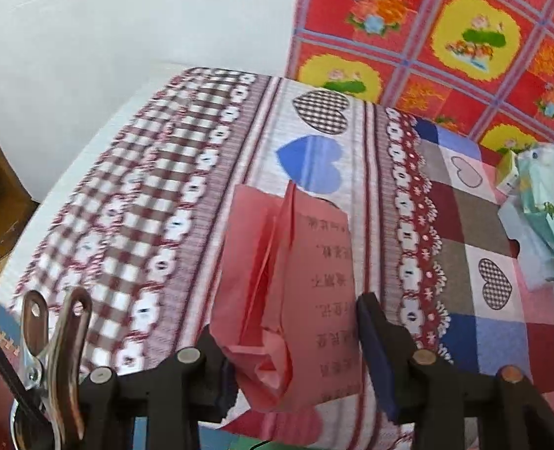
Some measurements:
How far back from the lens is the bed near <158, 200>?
Maybe 25.6 centimeters.
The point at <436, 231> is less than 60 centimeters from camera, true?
yes
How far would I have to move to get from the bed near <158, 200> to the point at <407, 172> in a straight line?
roughly 26.0 centimeters
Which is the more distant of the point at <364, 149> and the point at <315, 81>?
It's the point at <315, 81>.
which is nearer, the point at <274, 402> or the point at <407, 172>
The point at <274, 402>, by the look of it.
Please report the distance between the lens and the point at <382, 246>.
Roughly 25.5 centimeters.
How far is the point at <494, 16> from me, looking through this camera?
22.3 centimeters from the camera.
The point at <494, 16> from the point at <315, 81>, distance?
Close to 26.2 centimeters.
